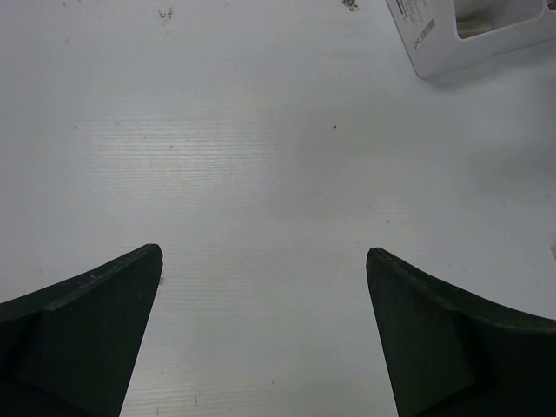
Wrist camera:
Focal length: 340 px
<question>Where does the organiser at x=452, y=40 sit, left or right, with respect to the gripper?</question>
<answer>Right.</answer>
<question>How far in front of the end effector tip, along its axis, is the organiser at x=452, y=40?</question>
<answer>Approx. 9.1 inches.</answer>
